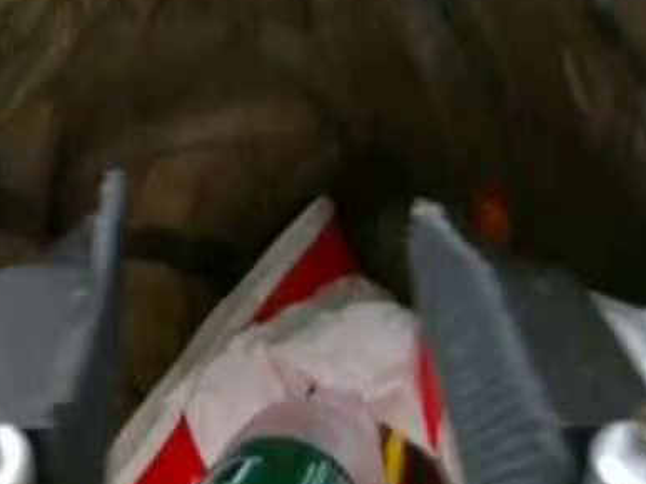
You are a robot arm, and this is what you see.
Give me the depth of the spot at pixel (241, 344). 13.0 inches
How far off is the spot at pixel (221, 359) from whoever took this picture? 13.0 inches
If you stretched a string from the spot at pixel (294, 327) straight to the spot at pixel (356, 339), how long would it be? 1.0 inches
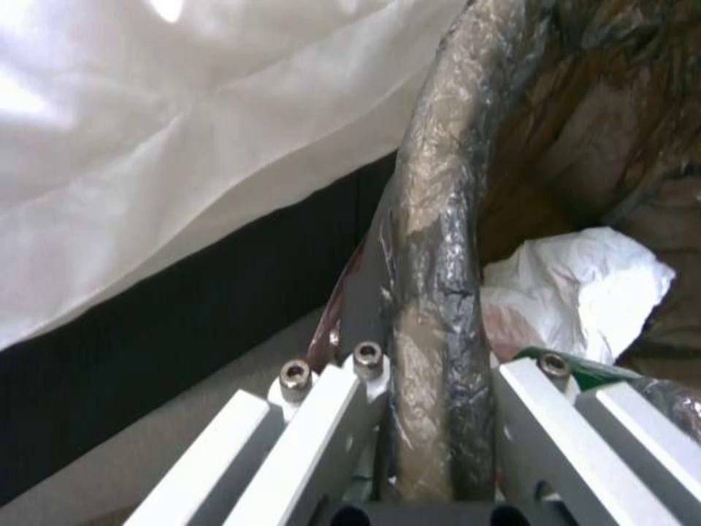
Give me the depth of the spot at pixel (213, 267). 11.5 inches
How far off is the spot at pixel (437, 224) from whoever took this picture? 4.1 inches
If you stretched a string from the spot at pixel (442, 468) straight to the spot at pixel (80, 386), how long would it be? 12.3 inches
